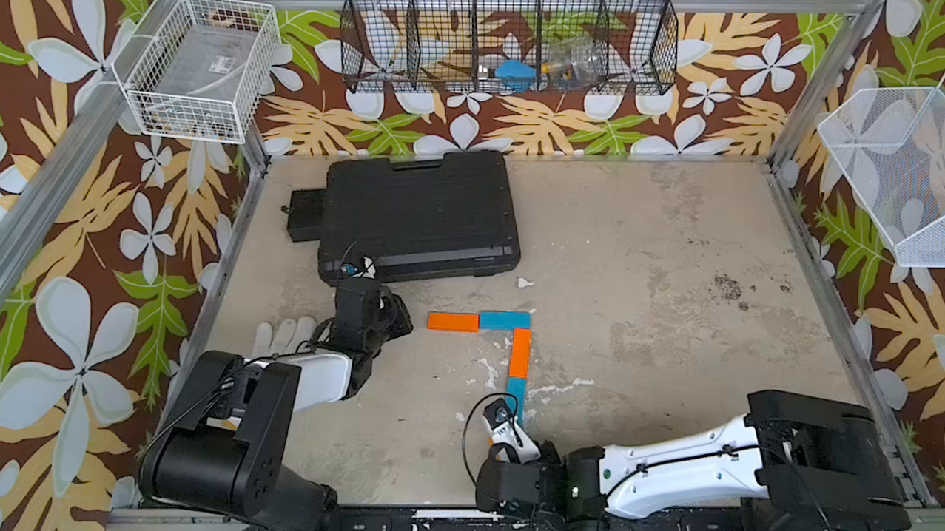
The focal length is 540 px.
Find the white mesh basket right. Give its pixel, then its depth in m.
(943, 185), 0.809 m
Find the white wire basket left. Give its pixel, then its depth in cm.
(190, 67), 87.5 cm
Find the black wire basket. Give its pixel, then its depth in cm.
(443, 32), 98.0 cm
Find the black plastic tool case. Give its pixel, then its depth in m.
(374, 222), 1.019 m
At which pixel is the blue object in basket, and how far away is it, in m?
(513, 72), 0.960 m
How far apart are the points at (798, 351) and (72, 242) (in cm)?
112.5
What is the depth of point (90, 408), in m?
0.739
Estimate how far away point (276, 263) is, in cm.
106.5
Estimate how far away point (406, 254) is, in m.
0.985
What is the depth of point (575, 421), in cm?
87.2
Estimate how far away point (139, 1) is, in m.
0.854
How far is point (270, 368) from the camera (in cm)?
49.6
